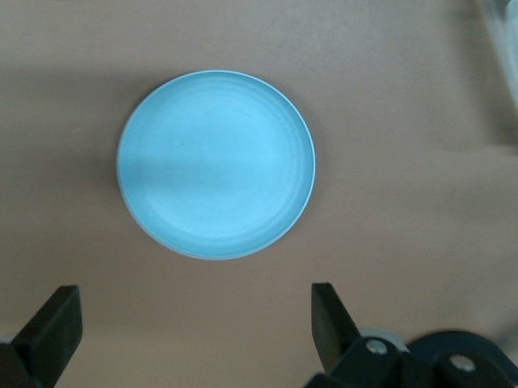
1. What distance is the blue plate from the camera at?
~0.413 m
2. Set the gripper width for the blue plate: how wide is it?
~0.205 m
